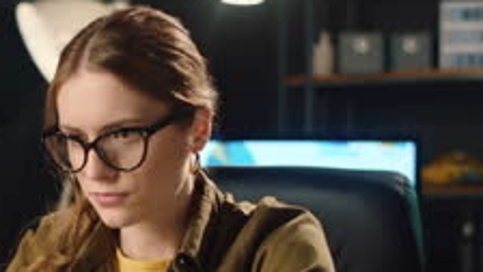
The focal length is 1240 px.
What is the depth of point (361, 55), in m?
5.363
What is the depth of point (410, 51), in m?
5.293
